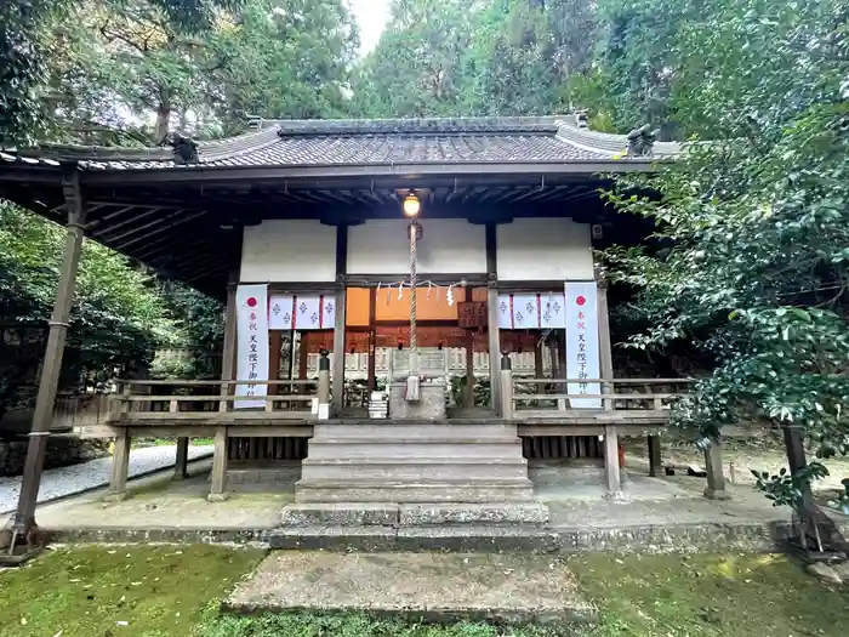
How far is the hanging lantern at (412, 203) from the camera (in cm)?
530.9
